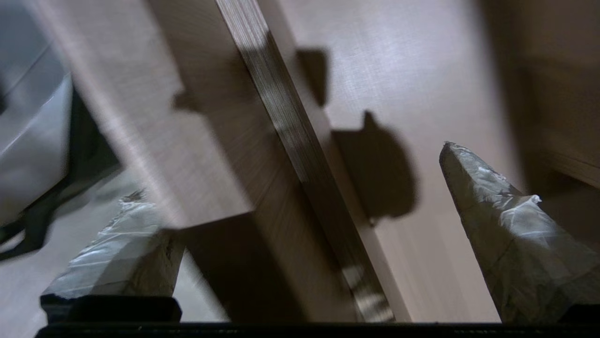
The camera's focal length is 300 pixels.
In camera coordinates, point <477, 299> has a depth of 36 cm.
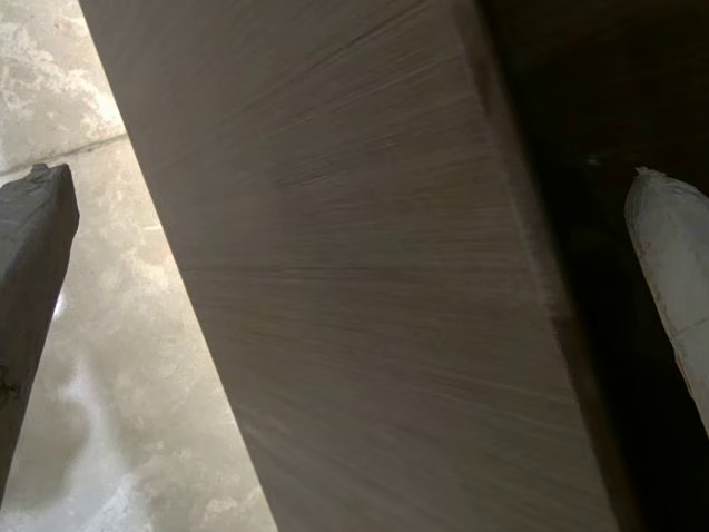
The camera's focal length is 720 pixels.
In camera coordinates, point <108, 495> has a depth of 54 cm.
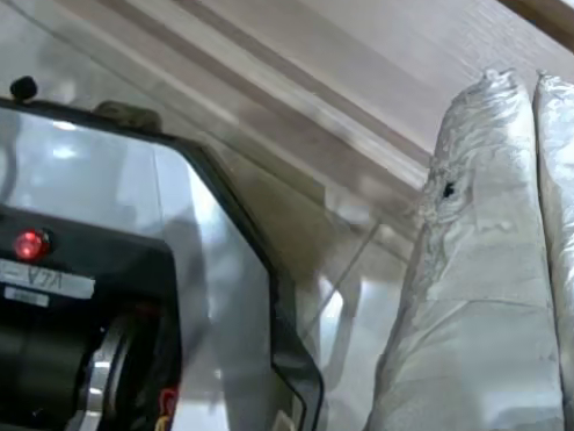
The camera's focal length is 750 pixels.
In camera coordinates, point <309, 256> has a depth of 95 cm.
